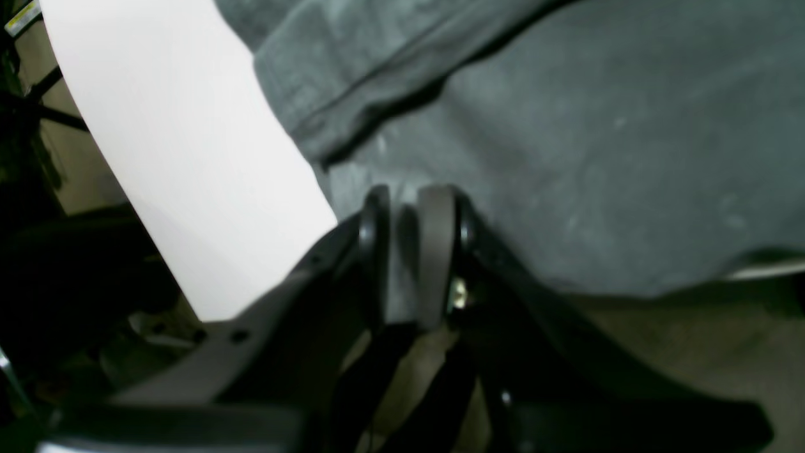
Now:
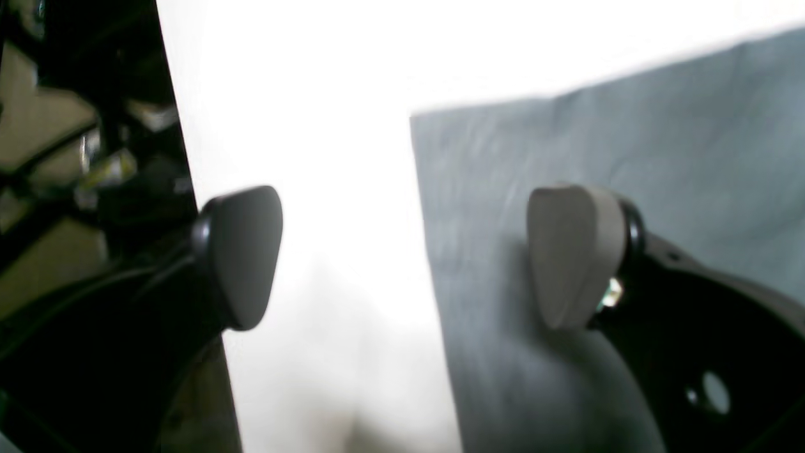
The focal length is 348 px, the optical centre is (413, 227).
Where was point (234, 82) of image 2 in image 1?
out of view
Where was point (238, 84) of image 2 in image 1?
out of view
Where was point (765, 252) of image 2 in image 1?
out of view
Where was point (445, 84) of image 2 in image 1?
out of view
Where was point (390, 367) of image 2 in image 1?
out of view
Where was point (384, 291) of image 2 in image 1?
out of view
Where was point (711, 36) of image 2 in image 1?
out of view
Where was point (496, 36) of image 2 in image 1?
out of view
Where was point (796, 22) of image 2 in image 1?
out of view
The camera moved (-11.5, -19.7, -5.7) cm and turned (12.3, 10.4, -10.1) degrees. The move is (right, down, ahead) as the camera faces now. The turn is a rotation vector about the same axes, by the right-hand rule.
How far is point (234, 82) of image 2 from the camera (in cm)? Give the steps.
Same point in image 1: out of view, so can't triangulate
Depth ≈ 22.1 cm
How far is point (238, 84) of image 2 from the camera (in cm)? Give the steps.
Same point in image 1: out of view, so can't triangulate
Depth ≈ 22.0 cm
